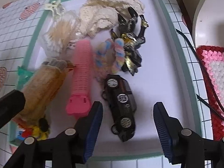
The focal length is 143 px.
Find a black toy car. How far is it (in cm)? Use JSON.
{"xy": [122, 103], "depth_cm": 13.8}
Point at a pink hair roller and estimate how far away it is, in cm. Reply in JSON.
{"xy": [81, 75], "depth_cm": 16.1}
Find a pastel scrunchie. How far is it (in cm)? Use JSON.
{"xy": [110, 52], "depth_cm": 16.6}
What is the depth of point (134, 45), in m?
0.179
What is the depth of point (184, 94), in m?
0.163
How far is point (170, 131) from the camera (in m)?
0.078
